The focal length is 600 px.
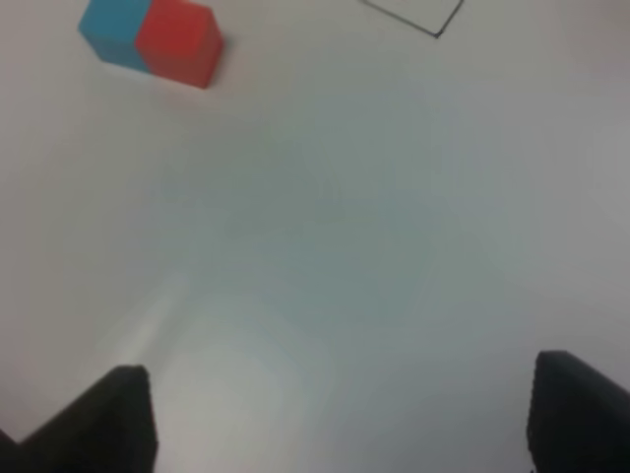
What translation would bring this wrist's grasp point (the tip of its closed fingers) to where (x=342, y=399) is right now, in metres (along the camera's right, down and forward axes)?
(0.012, 0.065, 0.230)

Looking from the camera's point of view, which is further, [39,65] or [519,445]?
[39,65]

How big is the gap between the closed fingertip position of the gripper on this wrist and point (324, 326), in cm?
24.4

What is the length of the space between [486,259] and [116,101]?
0.27m

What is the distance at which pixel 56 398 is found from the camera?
0.35m

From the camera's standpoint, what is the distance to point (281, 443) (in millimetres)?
343

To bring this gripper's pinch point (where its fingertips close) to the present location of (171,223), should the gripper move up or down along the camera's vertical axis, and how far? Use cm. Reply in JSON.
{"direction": "up", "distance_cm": 3.9}

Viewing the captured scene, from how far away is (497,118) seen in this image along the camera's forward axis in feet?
1.33

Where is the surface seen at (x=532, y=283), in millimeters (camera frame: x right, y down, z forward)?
(132, 28, 370)

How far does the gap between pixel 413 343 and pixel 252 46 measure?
0.23 metres

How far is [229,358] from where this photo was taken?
1.175 ft

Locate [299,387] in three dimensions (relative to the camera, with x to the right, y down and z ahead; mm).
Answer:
(-10, 88, 353)

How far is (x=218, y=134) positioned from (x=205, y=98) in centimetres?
2.9

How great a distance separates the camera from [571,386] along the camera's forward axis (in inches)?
4.00

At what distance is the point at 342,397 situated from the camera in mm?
351

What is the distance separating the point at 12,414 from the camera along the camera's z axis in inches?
13.83

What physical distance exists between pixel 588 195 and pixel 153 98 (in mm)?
296

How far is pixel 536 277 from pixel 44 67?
359 millimetres

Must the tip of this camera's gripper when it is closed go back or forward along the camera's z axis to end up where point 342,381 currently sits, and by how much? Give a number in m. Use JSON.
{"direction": "forward", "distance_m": 0.233}

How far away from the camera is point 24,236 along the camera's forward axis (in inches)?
15.18

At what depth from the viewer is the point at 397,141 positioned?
40.0 cm

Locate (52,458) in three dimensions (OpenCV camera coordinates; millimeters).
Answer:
(-37, 31, 84)
